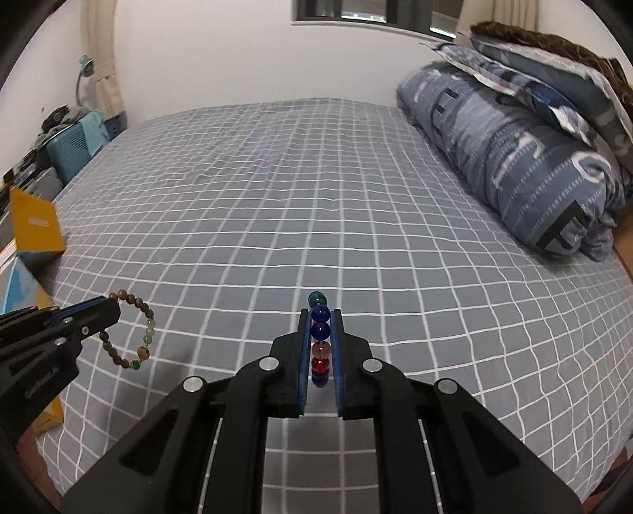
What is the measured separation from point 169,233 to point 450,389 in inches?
17.16

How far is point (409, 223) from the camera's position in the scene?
0.395 metres

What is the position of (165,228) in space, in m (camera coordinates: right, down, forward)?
(-0.284, -0.052, 0.372)

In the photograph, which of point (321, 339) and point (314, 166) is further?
point (314, 166)

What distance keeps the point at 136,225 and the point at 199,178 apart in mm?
198

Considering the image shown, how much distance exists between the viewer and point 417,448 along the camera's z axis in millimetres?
43

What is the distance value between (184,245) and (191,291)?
104 millimetres

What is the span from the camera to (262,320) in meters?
0.253

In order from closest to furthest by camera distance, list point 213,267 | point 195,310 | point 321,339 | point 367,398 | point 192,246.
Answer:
point 367,398, point 321,339, point 195,310, point 213,267, point 192,246

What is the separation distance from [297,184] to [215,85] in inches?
32.18

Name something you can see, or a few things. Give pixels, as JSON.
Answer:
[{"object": "multicoloured bead bracelet", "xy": [319, 339]}, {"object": "teal suitcase", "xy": [77, 146]}]

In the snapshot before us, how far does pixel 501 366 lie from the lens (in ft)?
0.655

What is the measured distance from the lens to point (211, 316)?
251 mm

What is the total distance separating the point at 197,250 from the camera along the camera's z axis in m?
0.332

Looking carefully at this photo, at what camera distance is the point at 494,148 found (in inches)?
14.54

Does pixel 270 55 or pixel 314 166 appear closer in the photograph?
pixel 314 166

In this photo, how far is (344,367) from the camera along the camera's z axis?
8.0cm

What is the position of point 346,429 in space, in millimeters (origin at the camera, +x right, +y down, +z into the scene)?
(20, 152, 175)
